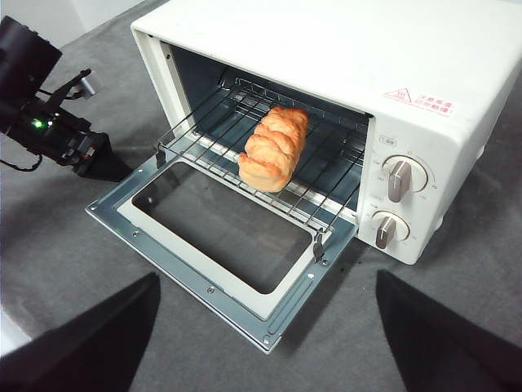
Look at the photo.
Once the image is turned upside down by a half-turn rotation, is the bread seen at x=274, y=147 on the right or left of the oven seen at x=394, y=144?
Right
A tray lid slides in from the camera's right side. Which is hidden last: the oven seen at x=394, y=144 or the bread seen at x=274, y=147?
The bread
